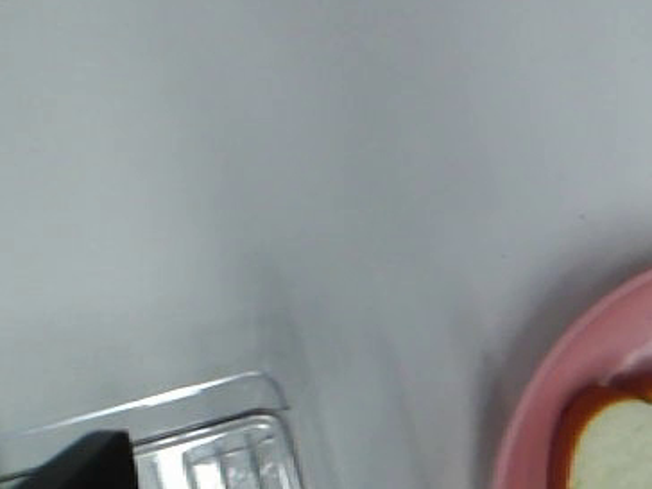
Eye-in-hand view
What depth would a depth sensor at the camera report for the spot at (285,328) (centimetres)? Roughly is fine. Roughly 32 cm.
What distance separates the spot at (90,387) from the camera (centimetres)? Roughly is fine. Around 31 cm.
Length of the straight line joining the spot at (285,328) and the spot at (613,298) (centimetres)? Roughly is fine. 11 cm
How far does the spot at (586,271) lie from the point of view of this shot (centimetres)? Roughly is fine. Looks like 32 cm.
